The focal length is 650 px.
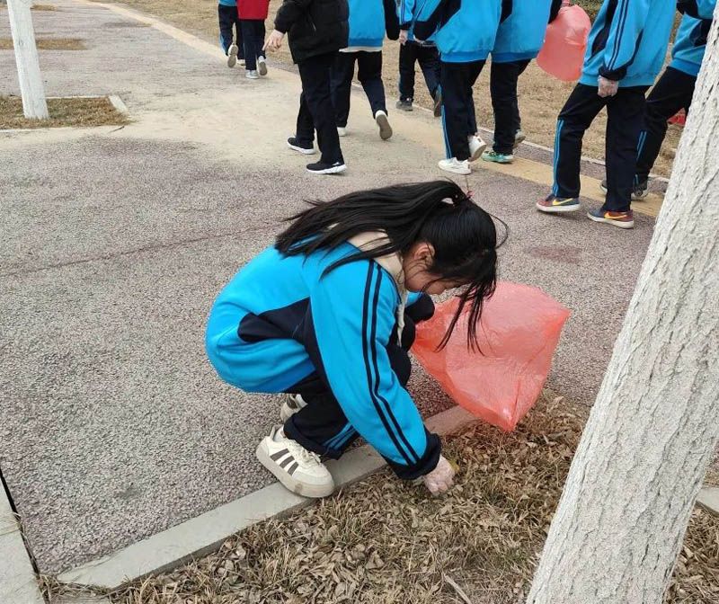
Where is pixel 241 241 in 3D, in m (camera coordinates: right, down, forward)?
(-0.66, -0.34, 3.65)

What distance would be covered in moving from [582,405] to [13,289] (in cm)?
253

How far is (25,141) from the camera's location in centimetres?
526

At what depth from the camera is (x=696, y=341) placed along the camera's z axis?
104 centimetres

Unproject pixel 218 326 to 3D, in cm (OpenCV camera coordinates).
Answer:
(-41, 7, 189)

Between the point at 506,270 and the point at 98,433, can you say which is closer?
the point at 98,433

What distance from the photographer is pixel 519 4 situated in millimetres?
4805

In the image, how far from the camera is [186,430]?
215cm

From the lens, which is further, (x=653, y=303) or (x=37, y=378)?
(x=37, y=378)

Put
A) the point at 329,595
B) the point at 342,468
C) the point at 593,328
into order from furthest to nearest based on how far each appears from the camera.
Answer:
the point at 593,328
the point at 342,468
the point at 329,595

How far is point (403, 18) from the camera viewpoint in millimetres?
5602

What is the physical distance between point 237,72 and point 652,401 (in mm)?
8509

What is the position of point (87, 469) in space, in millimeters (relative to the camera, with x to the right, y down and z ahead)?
(-812, 500, 1947)

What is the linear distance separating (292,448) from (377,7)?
174 inches

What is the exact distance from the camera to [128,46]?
1044 cm

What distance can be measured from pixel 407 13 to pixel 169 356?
420 cm

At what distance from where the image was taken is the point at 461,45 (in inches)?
179

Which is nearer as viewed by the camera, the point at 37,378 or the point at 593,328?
the point at 37,378

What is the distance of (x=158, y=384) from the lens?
2375 millimetres

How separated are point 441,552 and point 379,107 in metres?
4.65

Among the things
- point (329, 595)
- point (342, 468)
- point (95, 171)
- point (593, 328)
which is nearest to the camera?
point (329, 595)

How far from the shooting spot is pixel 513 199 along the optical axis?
4574 mm

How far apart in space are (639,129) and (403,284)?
2.75 metres
